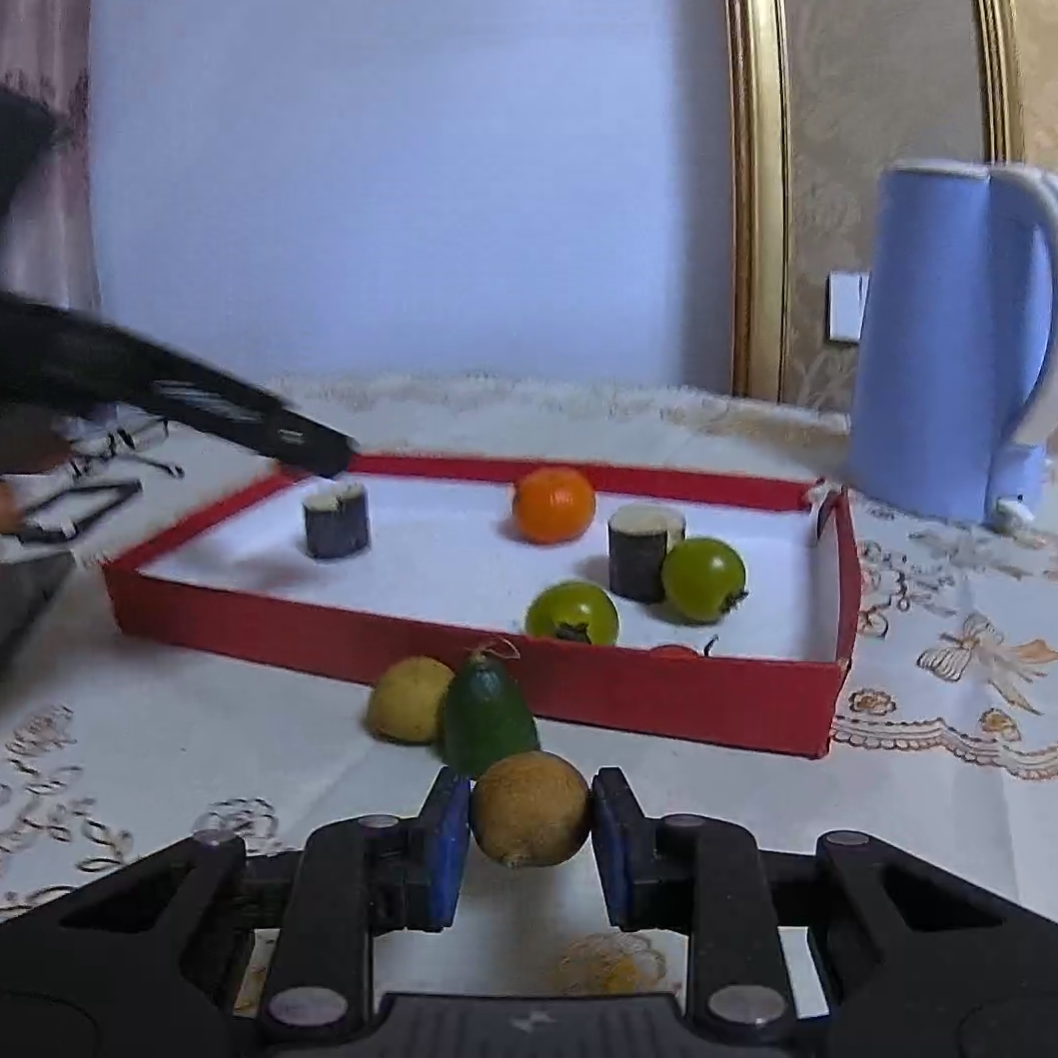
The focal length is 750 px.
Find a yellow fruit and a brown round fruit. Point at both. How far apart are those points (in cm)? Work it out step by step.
Yellow fruit: at (411, 700), depth ≈ 23.4 cm
Brown round fruit: at (530, 809), depth ≈ 12.4 cm
Offset across the image ≈ 3.8 cm
Depth offset = 23.4 - 12.4 = 11.0 cm
Total distance = sqrt(offset across the image^2 + depth offset^2) = sqrt(3.8^2 + 11.0^2) = 11.6 cm
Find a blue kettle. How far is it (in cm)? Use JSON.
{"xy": [958, 343], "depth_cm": 38.3}
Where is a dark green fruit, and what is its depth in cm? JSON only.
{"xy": [489, 717], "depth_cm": 20.5}
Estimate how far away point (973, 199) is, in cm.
34.3
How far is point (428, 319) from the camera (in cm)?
114.0
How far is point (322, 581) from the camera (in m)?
0.360
